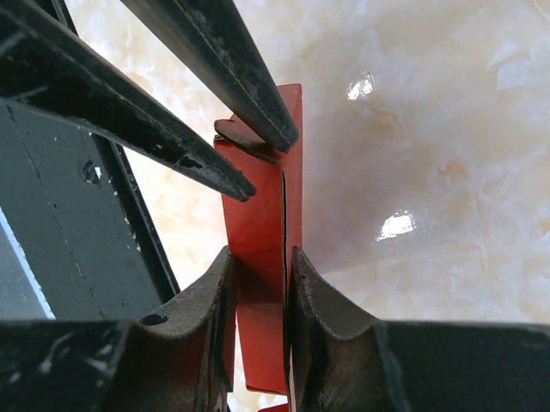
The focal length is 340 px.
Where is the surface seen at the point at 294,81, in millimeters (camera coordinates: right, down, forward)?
(12, -77, 203)

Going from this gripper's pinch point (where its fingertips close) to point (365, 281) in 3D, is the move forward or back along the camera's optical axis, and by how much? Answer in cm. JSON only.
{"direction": "forward", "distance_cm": 7.6}

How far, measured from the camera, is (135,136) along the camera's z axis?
0.174 ft

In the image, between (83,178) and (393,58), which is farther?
(83,178)

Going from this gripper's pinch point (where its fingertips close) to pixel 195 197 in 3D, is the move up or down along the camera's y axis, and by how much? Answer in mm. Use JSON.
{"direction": "up", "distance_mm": 28}

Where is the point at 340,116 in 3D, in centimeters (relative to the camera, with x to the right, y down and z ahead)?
(3.9, -5.5, 20.1)

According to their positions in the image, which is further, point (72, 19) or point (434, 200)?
point (72, 19)

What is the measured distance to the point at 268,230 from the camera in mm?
112

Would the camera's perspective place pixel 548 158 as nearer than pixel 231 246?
No

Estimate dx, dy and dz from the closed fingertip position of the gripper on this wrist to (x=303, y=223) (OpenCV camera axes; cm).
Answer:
(2.3, -1.0, 7.7)

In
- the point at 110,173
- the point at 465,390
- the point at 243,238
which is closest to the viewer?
the point at 465,390

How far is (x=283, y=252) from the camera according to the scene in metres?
0.115

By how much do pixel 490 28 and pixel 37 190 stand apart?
32.9 cm

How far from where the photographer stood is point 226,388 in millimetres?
97

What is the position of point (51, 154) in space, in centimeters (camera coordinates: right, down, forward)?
(-17.4, -4.2, 26.0)

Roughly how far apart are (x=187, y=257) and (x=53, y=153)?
13.3cm

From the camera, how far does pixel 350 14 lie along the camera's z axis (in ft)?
0.609

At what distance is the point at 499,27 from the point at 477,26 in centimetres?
1.0

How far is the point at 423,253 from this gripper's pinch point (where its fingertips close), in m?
0.115

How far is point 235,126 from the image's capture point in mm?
102

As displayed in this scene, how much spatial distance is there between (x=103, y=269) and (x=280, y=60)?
0.215m

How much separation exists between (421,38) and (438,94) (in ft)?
0.104

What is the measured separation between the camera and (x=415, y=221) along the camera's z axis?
206mm

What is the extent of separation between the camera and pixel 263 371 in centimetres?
14.6

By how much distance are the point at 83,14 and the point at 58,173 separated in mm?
119

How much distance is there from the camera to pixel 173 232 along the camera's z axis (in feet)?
0.836

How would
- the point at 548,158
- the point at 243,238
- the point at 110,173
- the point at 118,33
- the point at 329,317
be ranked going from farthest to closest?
the point at 110,173 > the point at 118,33 > the point at 548,158 > the point at 243,238 > the point at 329,317
